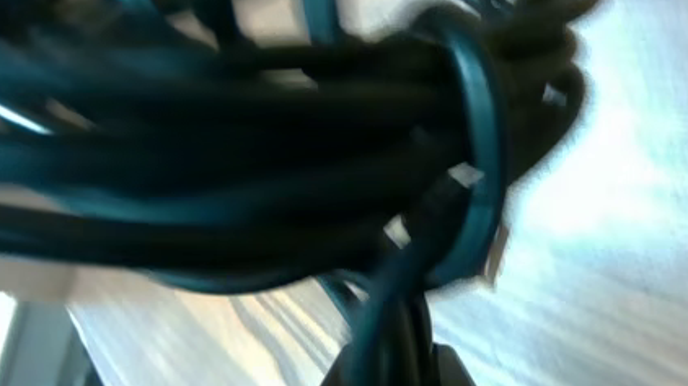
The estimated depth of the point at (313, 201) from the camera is 66 mm.
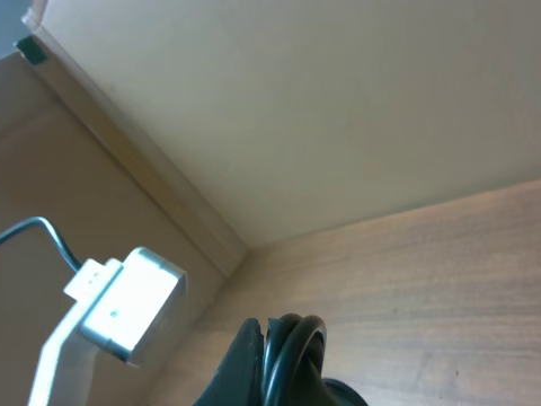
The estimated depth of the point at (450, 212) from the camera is 581 mm.
